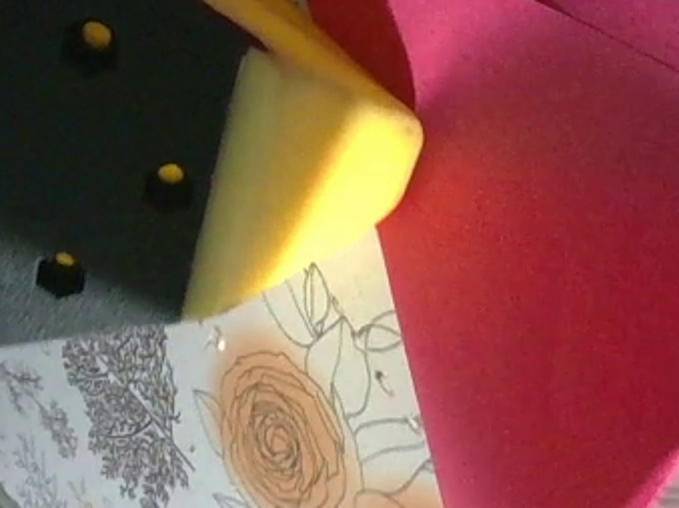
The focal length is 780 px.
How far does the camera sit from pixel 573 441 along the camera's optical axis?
10.2 centimetres

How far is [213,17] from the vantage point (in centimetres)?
8.1

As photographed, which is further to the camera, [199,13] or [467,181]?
[467,181]

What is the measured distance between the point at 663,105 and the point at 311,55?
0.04 meters

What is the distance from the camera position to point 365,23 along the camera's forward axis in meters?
0.12

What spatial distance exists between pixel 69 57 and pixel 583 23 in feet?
0.20

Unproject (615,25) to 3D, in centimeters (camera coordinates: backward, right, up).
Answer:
(-9.3, 3.2, 2.7)

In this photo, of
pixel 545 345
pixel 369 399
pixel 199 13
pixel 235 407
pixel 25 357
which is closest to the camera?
pixel 199 13

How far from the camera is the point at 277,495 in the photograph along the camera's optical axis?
15.7 cm

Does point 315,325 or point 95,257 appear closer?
point 95,257

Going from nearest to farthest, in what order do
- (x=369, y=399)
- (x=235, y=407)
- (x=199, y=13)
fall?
1. (x=199, y=13)
2. (x=369, y=399)
3. (x=235, y=407)

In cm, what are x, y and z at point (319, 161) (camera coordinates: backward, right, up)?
(-9.4, -0.3, 1.1)

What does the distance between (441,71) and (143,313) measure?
5.2cm

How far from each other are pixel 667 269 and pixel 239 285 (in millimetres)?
50

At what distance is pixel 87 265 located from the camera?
9.0cm

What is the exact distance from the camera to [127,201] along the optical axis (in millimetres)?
87

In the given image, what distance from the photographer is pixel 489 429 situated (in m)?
0.11

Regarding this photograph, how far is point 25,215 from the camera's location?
0.283 feet

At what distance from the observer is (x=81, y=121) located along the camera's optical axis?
82 millimetres

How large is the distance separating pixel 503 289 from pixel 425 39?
36 mm

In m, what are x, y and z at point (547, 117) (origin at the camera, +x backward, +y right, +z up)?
(-0.100, 0.026, 0.017)

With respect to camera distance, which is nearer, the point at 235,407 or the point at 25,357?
the point at 235,407
